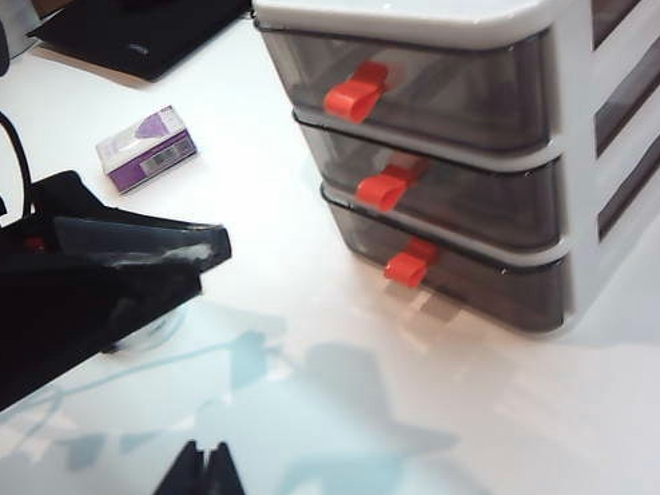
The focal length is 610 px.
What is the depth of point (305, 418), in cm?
29.2
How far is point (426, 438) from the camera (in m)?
0.26
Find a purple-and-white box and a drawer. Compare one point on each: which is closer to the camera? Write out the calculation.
Purple-and-white box: pixel (138, 153), depth ≈ 48.7 cm
Drawer: pixel (503, 209), depth ≈ 23.6 cm
Depths: 23.6 < 48.7
Answer: drawer
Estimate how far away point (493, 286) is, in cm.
26.9
